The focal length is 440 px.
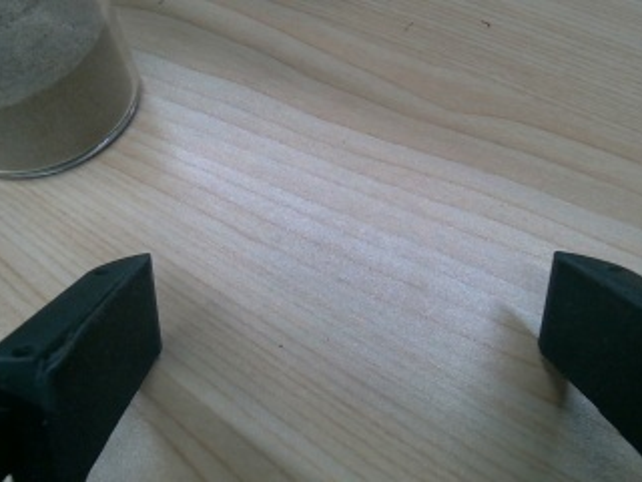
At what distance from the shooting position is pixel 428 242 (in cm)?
12.7

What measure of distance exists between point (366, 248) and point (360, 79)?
6.7 cm

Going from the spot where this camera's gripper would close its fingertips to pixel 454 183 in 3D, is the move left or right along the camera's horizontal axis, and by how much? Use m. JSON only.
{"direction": "right", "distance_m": 0.036}

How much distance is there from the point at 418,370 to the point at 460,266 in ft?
0.106

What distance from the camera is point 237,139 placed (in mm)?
141

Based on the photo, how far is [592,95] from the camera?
156 mm

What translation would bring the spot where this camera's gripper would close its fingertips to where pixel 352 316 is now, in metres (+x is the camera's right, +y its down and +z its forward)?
(0.003, 0.013, 0.003)

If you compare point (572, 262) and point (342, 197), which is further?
point (342, 197)

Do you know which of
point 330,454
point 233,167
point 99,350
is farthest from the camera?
point 233,167

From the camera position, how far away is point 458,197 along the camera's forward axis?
13.5 cm

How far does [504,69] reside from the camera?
0.159m

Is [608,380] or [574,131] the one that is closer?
[608,380]

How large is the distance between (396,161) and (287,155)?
0.034 meters

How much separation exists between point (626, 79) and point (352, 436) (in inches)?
6.25

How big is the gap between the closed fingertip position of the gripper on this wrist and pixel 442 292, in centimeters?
2.9

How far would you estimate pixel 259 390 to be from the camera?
10.6 centimetres

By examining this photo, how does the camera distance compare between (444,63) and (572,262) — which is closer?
(572,262)

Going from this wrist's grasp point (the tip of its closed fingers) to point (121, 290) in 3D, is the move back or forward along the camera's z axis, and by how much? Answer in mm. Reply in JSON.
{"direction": "back", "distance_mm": 39}

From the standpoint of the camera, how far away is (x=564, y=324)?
8.7 cm

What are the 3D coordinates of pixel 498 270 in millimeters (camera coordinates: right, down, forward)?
(50, 8, 124)

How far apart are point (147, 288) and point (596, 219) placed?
127 mm

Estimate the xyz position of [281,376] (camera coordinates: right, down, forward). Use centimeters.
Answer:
(-1.0, 3.4, 10.8)

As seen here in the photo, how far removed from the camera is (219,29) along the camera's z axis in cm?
16.8

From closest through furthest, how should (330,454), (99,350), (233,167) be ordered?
(99,350), (330,454), (233,167)

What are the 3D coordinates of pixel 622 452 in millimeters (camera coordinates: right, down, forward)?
(67, 47, 98)

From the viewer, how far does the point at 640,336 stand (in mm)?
68

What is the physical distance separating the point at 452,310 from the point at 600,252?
4.9 cm
